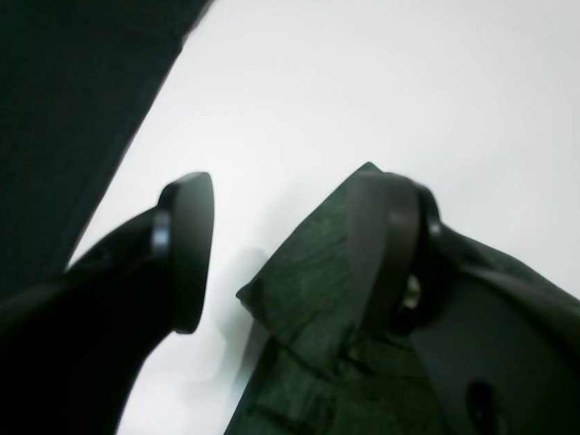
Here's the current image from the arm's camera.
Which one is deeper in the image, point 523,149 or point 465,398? Point 523,149
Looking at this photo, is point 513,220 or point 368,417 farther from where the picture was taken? Point 513,220
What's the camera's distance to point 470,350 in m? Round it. About 0.07 m
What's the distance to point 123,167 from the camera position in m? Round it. About 0.19 m
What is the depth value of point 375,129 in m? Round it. About 0.20 m
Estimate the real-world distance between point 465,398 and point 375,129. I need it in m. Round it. About 0.15 m
